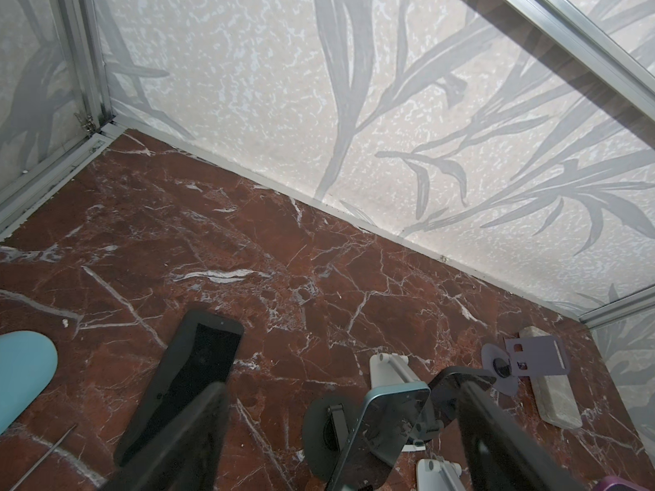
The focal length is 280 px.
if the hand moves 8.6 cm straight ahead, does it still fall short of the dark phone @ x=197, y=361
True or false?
true
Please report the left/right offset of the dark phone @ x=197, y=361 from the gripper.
left 16.1 cm
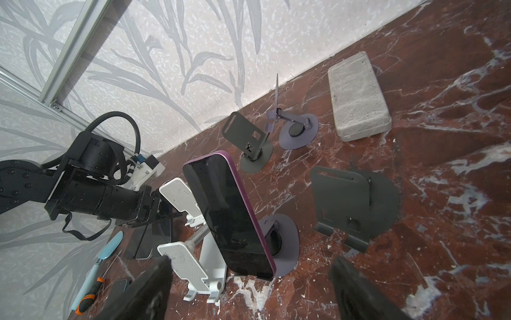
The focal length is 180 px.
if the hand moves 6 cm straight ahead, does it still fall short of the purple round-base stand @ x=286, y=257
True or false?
true
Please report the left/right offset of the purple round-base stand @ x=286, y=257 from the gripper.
right 4.9 cm
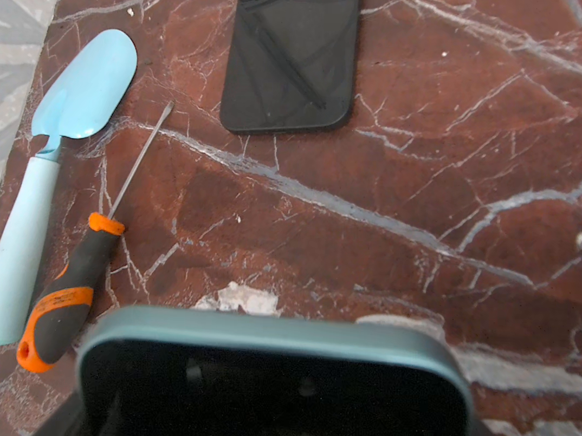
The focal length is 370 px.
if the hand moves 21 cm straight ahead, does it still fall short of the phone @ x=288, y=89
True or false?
false
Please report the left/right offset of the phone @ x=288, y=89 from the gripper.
right 1.3 cm
